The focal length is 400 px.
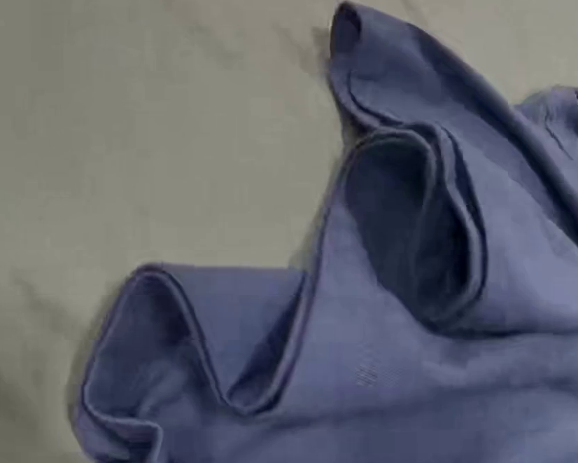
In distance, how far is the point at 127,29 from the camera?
12.8cm

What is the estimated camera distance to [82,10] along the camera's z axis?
12.4 centimetres

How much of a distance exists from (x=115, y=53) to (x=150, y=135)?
0.036 m

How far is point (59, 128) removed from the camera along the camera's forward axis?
106mm

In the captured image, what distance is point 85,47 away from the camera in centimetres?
11.8

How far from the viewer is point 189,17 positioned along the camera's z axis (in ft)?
0.464

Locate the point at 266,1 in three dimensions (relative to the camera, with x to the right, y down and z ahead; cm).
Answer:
(-0.2, -10.3, 16.4)

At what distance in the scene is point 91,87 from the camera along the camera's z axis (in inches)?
4.49

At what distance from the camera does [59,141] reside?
4.13 inches

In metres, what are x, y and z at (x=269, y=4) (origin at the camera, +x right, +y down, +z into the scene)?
(-0.001, -0.101, 0.164)

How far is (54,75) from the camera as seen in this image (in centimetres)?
11.0

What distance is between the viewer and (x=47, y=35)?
0.376 feet

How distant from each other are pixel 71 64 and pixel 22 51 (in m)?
0.019

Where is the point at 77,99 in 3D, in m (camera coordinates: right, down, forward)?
(-0.063, -0.045, 0.111)
